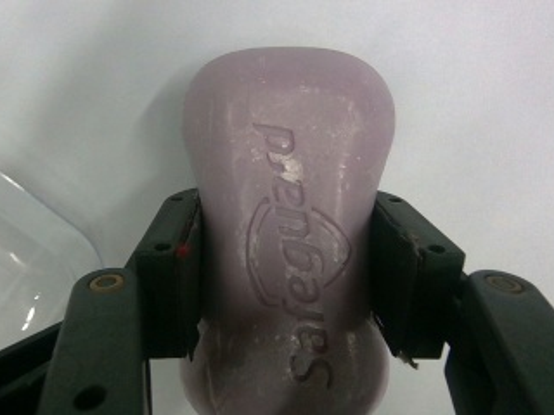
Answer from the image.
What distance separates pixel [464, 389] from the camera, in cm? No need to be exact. 7 centimeters
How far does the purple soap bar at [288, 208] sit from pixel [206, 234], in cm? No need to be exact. 2 centimeters
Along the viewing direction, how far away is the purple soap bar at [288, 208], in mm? 75 millimeters
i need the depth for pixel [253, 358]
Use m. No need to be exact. 0.08 meters
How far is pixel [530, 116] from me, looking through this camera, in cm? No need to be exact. 14 centimeters
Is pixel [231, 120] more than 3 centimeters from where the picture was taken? yes
